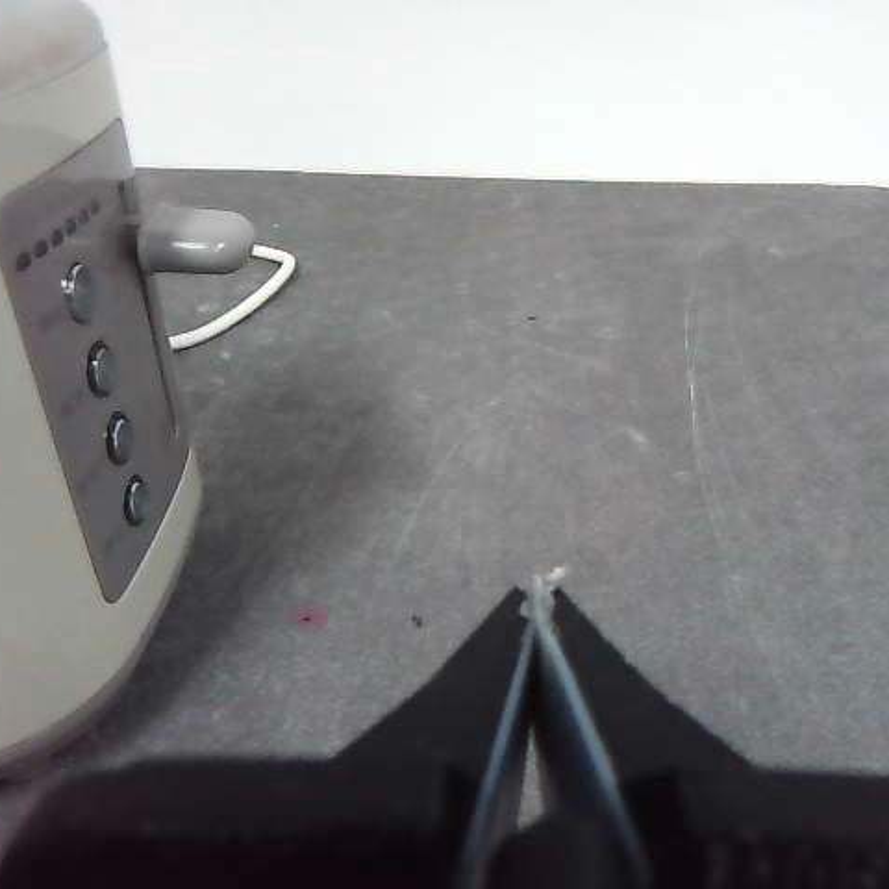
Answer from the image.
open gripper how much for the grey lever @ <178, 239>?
0.017 meters.
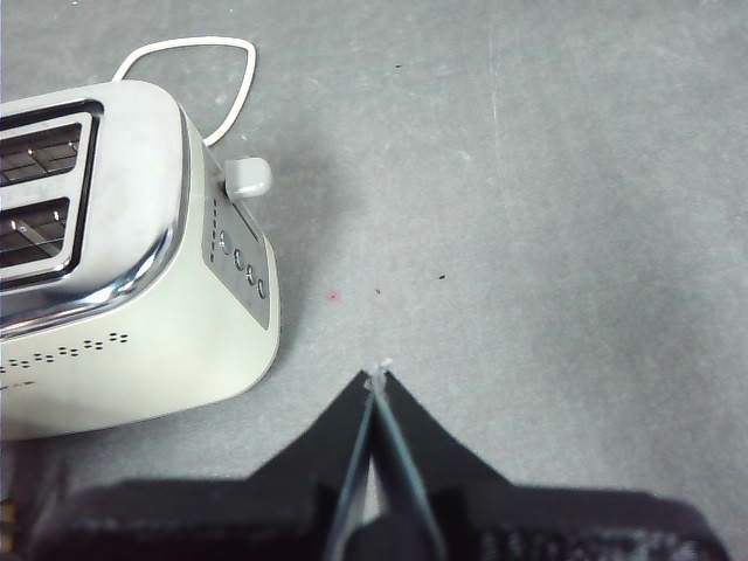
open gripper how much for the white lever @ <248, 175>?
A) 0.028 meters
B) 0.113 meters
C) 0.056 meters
A
